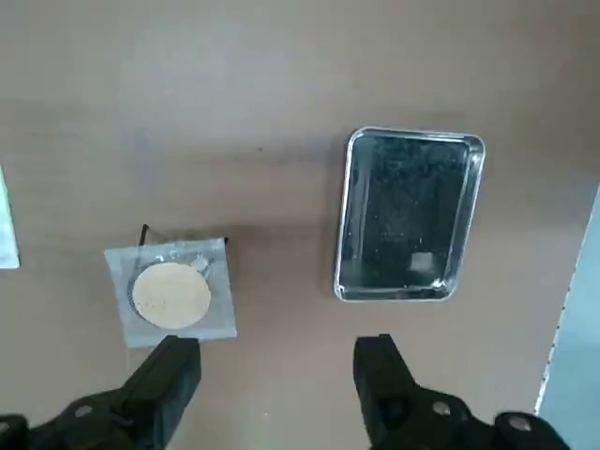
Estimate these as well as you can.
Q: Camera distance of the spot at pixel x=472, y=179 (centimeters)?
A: About 53.6 cm from the camera.
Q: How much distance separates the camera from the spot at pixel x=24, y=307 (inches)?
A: Maybe 20.1 in.
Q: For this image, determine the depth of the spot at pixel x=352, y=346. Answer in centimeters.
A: It's about 61.2 cm away.
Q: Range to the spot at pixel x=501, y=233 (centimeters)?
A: Somewhere near 58.6 cm.
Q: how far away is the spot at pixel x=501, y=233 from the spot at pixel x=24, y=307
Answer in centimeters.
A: Just about 72.8 cm.
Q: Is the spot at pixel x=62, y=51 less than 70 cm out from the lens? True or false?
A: True
